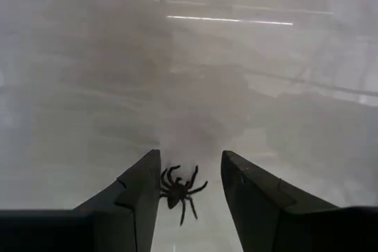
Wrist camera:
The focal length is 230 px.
> Fingertips to the black spider @ (x=180, y=188): how far in cm? Answer in JSON.
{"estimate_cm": 1.8}
